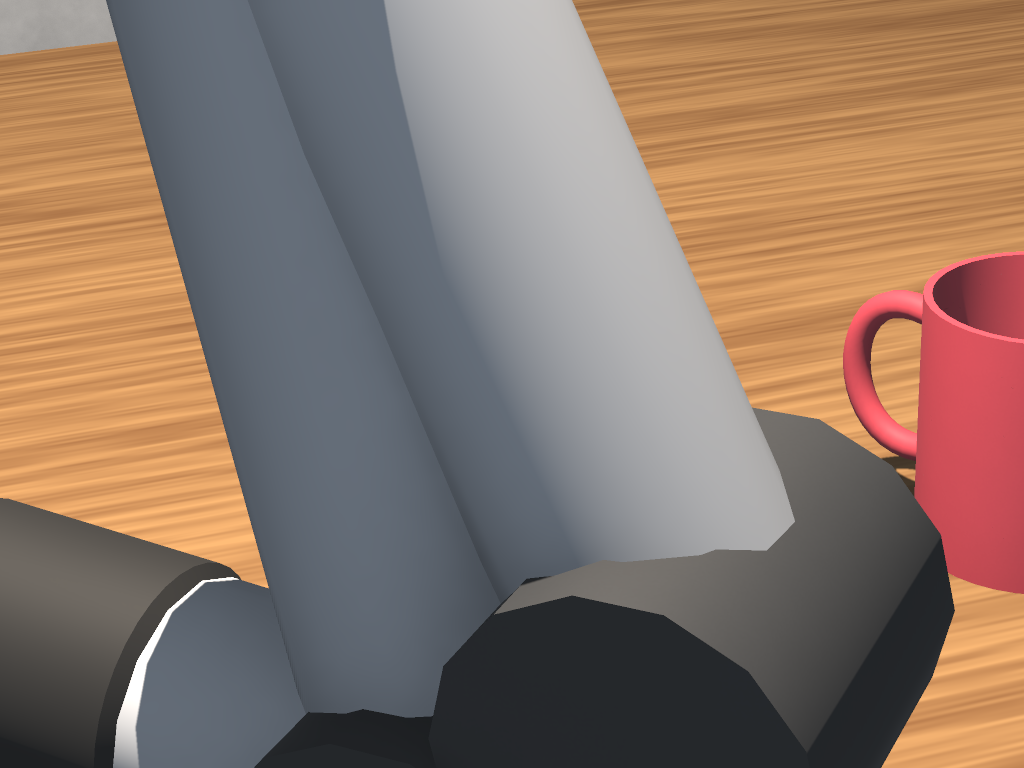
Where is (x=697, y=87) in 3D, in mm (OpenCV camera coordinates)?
(105, -168, 1293)

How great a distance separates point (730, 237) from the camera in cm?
107.9

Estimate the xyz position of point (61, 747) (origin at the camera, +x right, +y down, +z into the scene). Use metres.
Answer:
(-0.094, 0.076, 0.478)

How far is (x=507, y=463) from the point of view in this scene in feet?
1.325

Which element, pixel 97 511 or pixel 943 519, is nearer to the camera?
pixel 943 519

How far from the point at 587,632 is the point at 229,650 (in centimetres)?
10.6

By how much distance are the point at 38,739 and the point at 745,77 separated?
35.25 inches

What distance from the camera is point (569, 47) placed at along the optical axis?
1.310 feet

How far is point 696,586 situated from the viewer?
39.7cm

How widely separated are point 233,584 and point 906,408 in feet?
1.517

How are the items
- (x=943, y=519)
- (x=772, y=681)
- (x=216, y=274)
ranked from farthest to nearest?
1. (x=943, y=519)
2. (x=216, y=274)
3. (x=772, y=681)

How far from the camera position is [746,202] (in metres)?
1.121

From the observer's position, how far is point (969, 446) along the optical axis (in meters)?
0.759

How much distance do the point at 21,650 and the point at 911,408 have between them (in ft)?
1.635

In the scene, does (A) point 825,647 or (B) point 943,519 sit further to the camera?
(B) point 943,519

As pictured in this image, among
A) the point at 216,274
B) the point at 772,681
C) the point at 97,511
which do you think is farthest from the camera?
the point at 97,511

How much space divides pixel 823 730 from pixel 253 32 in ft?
0.509

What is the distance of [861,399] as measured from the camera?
2.712 ft

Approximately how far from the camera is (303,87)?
0.393m

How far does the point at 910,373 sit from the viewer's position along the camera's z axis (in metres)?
0.933

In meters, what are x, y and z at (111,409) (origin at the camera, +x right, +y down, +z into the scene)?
(-0.163, 0.010, 0.929)

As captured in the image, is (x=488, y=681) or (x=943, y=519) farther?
(x=943, y=519)

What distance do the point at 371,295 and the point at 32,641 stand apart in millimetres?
128
